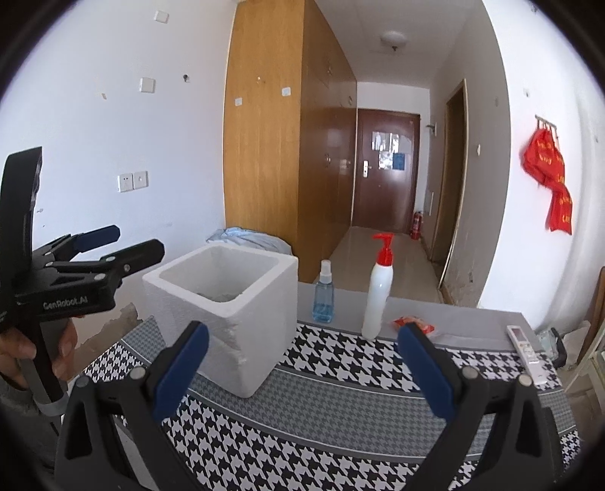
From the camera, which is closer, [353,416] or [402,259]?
[353,416]

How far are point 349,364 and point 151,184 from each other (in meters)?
1.223

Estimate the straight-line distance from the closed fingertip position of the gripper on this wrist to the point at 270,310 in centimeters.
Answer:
17.6

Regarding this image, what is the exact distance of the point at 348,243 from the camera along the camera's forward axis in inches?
121.27

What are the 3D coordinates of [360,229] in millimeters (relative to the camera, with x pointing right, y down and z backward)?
(951, -453, -3725)

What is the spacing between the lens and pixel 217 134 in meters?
1.375

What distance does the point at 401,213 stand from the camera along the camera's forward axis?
352.7 cm

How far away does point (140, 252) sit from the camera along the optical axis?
0.429 ft

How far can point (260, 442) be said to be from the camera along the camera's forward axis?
0.218m

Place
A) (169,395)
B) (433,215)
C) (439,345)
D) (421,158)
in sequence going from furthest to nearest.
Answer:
(421,158) → (433,215) → (439,345) → (169,395)

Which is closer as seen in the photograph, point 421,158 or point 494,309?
point 494,309

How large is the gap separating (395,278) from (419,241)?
4.760ft

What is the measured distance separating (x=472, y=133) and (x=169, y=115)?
2145 mm

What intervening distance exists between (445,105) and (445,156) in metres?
0.657

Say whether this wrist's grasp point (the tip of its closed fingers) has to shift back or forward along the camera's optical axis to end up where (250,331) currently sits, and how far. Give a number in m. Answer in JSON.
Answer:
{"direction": "forward", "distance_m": 0.127}

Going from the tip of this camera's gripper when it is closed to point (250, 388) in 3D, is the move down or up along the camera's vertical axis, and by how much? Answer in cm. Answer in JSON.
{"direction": "down", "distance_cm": 14.3}

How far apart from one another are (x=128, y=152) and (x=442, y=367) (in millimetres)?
1281

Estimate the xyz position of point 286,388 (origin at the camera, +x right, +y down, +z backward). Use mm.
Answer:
(-24, 197, -307)

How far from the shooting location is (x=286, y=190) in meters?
1.438

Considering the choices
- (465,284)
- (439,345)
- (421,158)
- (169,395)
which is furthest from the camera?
(421,158)

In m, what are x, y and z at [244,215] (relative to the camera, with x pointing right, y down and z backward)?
(-0.419, -0.298, -1.615)

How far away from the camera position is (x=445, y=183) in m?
2.198

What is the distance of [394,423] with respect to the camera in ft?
0.781

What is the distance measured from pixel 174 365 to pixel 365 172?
3.845 m

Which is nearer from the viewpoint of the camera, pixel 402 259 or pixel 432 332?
pixel 432 332

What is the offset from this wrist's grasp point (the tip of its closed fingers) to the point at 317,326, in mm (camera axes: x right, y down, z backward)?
(27, 102, -315)

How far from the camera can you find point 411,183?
3293mm
